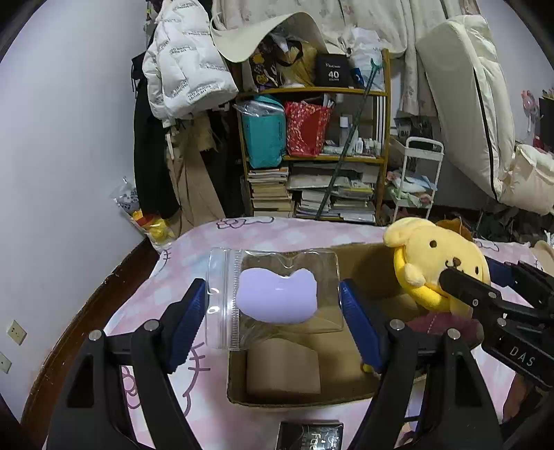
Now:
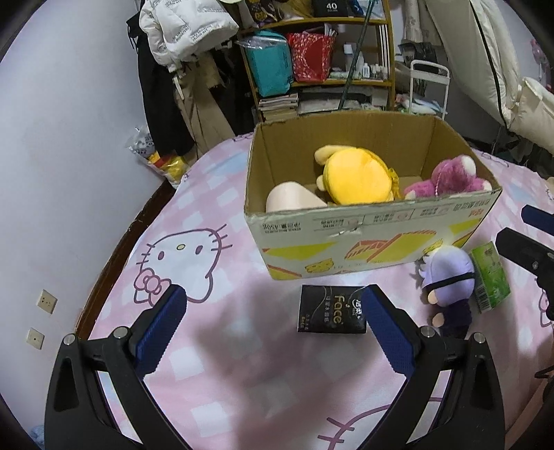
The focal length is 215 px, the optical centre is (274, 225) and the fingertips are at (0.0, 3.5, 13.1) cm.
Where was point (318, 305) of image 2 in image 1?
[295, 441]
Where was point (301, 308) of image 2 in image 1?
[278, 442]
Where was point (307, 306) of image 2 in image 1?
[284, 442]
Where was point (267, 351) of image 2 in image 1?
out of view
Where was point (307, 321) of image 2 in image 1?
out of view
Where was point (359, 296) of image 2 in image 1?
[335, 432]
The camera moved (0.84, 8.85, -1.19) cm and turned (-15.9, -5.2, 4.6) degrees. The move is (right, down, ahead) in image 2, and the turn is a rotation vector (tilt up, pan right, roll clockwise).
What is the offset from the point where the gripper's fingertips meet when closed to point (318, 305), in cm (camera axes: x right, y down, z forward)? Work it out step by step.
Match in image 1: (295, 441)
Lens distortion: too large to triangulate
Depth ≈ 18.2 cm
Right of the camera ≈ 4.1 cm
Down from the camera ≈ 7.2 cm
Offset = (right, down, depth) − fingertips = (4.1, 7.2, 18.2) − (0.0, 3.5, 13.1) = (4.1, 3.7, 5.1) cm
Would the fingertips close on that exact spot? no
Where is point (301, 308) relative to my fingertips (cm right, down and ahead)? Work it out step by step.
Match in image 1: (278, 442)
Lens distortion: too large to triangulate
Depth ≈ 18.4 cm
Right of the camera ≈ 2.5 cm
Down from the camera ≈ 7.6 cm
Offset = (right, down, depth) − fingertips = (2.5, 7.6, 18.4) − (0.0, 3.5, 13.1) = (2.5, 4.1, 5.3) cm
Would the fingertips close on that exact spot? no
